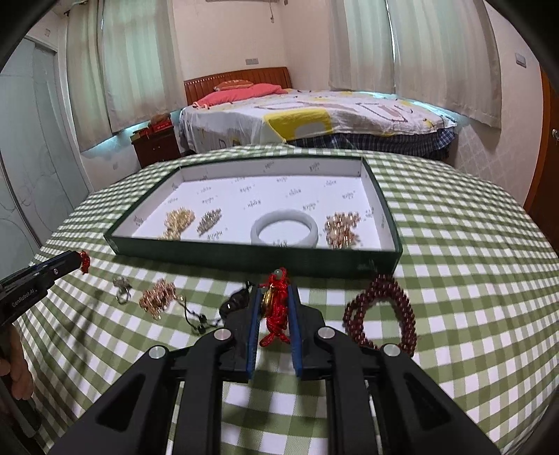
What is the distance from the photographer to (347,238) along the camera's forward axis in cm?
20.1

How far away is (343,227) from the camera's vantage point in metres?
0.206

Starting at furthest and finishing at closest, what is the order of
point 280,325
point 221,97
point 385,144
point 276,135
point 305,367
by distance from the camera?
point 221,97
point 385,144
point 276,135
point 280,325
point 305,367

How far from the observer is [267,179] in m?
0.339

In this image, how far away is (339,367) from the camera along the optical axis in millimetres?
58

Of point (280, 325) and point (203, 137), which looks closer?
point (280, 325)

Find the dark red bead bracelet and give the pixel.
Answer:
[384, 315]

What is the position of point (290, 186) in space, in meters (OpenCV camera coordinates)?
(0.028, -0.080, 0.311)

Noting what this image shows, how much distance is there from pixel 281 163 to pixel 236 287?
0.228m

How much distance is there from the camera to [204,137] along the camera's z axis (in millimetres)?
1160

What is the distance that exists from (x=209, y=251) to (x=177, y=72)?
252.1cm

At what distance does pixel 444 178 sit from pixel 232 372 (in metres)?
0.462

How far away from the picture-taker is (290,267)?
17.9 cm

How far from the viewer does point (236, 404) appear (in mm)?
108

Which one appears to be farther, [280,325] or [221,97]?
[221,97]

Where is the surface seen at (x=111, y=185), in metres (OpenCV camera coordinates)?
(-0.493, -0.168, 0.510)

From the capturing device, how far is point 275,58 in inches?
83.20

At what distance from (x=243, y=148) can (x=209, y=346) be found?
534mm
